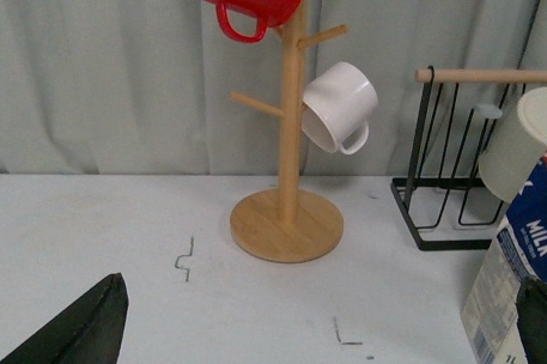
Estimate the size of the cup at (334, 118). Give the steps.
Physical size: about 8.9 cm
Endpoints: (325, 149), (351, 65)
Size in the image = sqrt((351 - 325)^2 + (149 - 65)^2) = 88 px
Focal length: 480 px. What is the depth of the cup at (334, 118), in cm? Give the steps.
Distance from the camera = focal length * physical size / size in the image = 480 * 8.9 / 88 = 48.5 cm
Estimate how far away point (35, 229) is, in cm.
53.1
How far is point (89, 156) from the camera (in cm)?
61.1
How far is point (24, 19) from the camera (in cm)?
49.2
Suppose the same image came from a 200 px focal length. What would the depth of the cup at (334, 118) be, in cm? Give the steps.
Distance from the camera = focal length * physical size / size in the image = 200 * 8.9 / 88 = 20.2 cm
